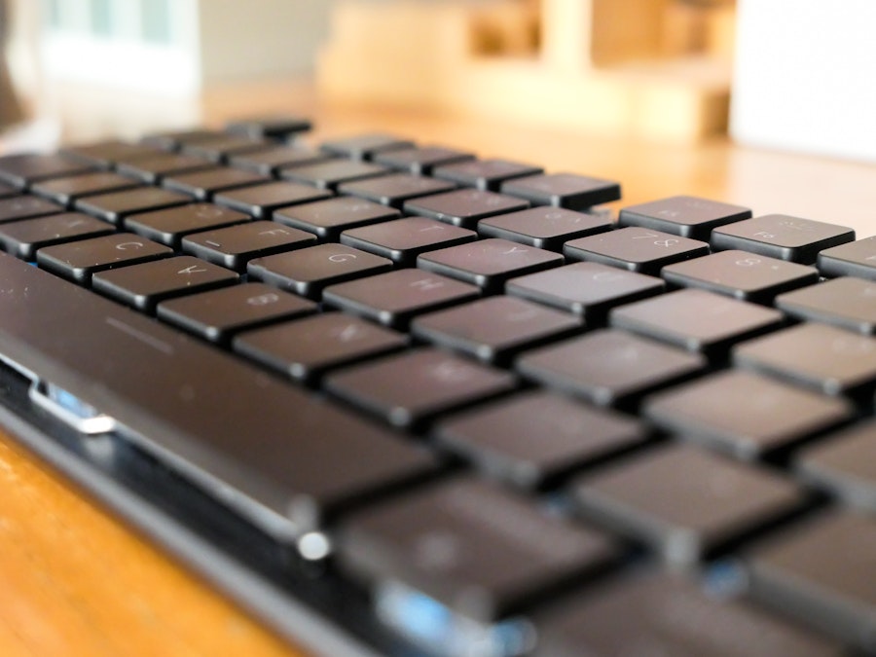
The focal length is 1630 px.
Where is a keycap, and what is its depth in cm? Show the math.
Location: (683, 499)
Edges: (572, 495), (802, 501)
Size in pixels = √((802 - 572)² + (501 - 495)²) = 230 px
Physical size ≈ 2.0 cm
Distance from the camera = focal length × physical size / size in pixels = 1630 × 2.0 / 230 = 14.2 cm
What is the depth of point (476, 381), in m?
0.171
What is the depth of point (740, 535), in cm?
14.1
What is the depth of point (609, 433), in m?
0.157
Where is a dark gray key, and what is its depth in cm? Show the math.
Location: (471, 548)
Edges: (339, 538), (613, 556)
Size in pixels = √((613 - 339)² + (556 - 538)²) = 275 px
Physical size ≈ 2.4 cm
Distance from the camera = focal length × physical size / size in pixels = 1630 × 2.4 / 275 = 14.2 cm
